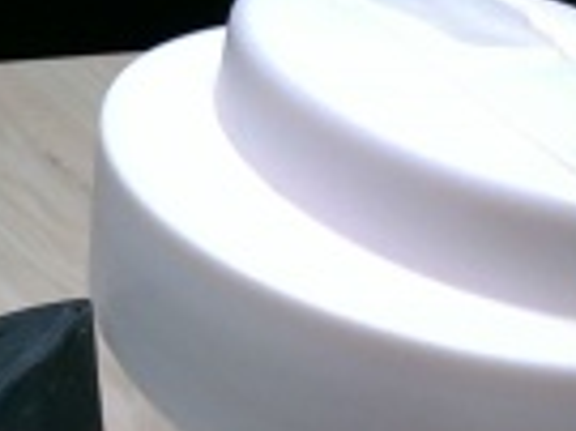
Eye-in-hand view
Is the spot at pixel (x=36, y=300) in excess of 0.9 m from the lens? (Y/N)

N.

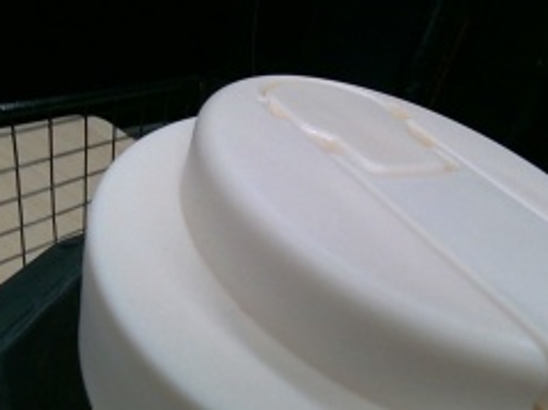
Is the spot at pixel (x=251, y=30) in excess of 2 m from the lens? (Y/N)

N.

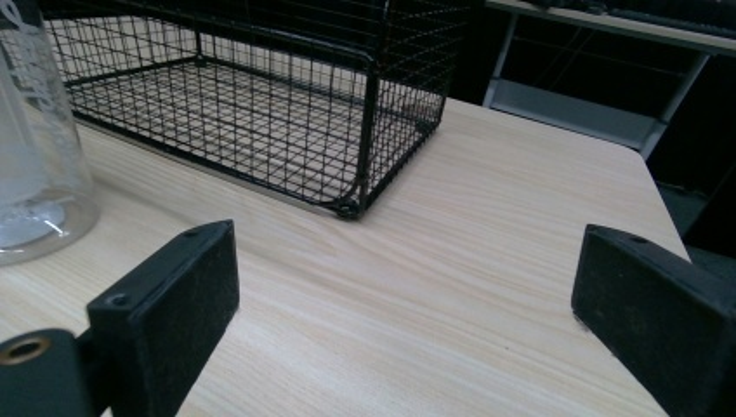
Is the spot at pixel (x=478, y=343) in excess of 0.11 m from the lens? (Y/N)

Y.

